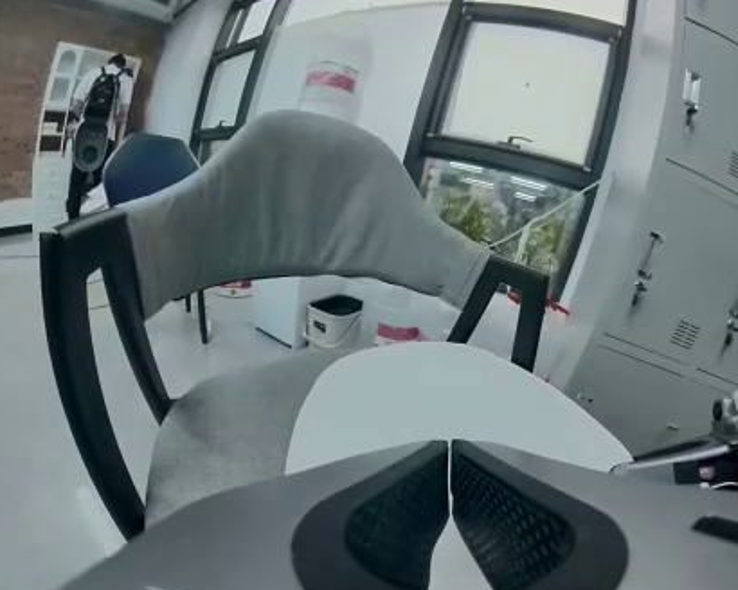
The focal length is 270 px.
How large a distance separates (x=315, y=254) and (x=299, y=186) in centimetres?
11.5

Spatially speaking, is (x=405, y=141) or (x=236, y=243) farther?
(x=405, y=141)

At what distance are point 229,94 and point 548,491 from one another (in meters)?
3.319

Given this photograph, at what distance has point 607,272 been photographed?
526mm

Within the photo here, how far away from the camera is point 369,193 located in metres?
0.479

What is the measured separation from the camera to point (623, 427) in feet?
1.565

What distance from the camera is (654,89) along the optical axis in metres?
0.381

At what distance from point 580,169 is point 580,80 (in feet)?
1.647

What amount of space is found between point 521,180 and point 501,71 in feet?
2.047

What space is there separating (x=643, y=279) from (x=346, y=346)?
1061 mm

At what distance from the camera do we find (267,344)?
4.082ft

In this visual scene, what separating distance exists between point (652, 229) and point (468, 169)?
3.605 feet

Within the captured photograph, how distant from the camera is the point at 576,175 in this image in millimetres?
984

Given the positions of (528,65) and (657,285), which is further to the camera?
(528,65)

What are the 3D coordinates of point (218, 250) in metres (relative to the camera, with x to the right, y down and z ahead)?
(-0.208, -0.060, 0.374)

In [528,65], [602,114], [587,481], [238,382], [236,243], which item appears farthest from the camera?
[528,65]

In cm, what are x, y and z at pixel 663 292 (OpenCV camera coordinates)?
(66.9, -1.5, 39.6)

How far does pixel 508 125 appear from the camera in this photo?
1143mm

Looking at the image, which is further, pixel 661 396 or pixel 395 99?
pixel 395 99

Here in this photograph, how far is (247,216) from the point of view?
1.308ft

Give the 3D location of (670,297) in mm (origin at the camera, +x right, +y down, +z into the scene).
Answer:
(689, -2, 387)

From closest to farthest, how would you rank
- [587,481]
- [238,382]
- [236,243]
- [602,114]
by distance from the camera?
[587,481]
[238,382]
[236,243]
[602,114]

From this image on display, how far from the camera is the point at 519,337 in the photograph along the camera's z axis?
35.4 cm
